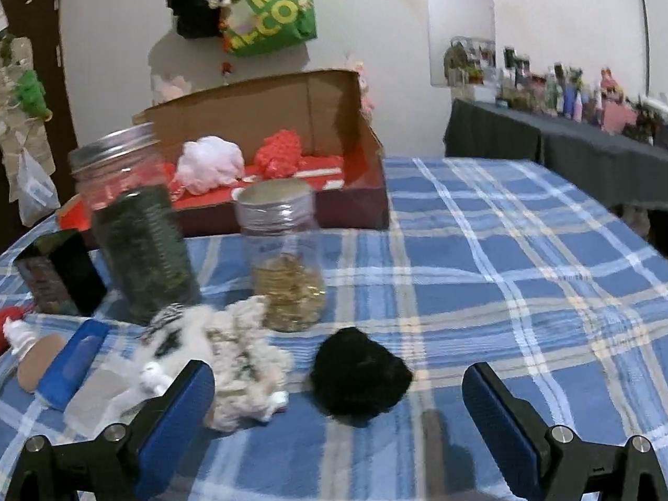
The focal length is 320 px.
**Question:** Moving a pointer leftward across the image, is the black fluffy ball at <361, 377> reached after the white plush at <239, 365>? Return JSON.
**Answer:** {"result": "no"}

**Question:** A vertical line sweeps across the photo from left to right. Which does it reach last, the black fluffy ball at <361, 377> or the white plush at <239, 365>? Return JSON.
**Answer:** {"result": "the black fluffy ball"}

